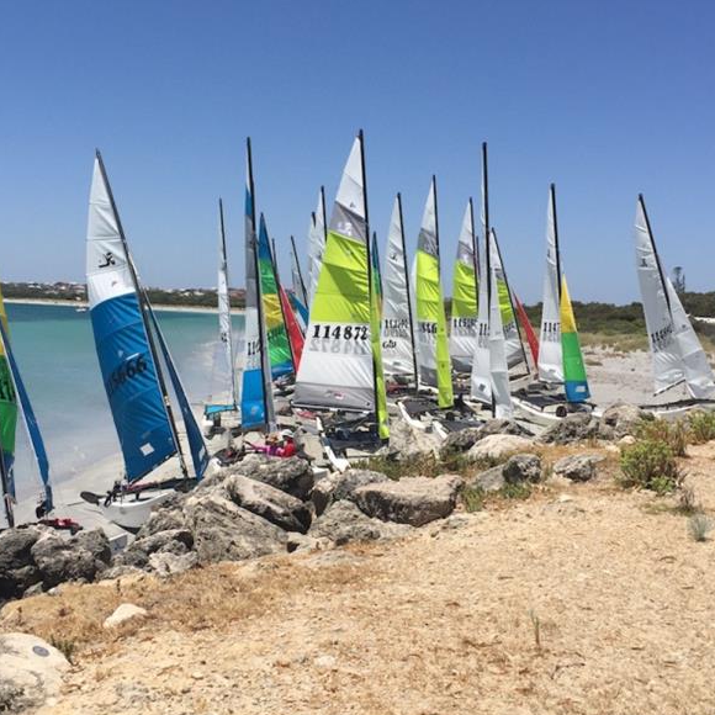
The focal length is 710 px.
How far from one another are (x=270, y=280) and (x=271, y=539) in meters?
14.0

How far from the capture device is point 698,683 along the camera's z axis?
14.8ft

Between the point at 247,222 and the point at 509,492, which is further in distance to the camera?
the point at 247,222

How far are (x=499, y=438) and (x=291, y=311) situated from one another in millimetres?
15515

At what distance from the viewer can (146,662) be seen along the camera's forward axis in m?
4.84

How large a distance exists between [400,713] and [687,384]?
17306 millimetres

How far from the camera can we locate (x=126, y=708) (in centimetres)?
424

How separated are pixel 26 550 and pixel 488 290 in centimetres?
1284

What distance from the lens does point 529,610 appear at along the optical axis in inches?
216

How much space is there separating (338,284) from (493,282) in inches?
177

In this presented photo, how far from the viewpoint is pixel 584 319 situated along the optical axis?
6478cm

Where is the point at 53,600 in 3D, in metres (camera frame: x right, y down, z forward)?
(-2.82, 2.26, 6.52)

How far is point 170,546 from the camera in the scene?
26.6 ft

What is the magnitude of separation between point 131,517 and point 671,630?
8832 mm

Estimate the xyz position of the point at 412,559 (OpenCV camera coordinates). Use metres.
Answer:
(0.51, 1.91, 6.87)

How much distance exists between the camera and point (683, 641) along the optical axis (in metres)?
5.00

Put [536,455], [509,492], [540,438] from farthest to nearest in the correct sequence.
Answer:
1. [540,438]
2. [536,455]
3. [509,492]

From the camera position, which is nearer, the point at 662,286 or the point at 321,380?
the point at 321,380

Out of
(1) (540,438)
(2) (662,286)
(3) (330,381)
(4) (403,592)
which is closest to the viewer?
(4) (403,592)

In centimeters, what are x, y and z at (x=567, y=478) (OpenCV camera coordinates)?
(264, 153, 926)

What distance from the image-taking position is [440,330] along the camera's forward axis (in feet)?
64.2

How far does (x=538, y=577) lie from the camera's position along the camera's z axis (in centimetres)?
614
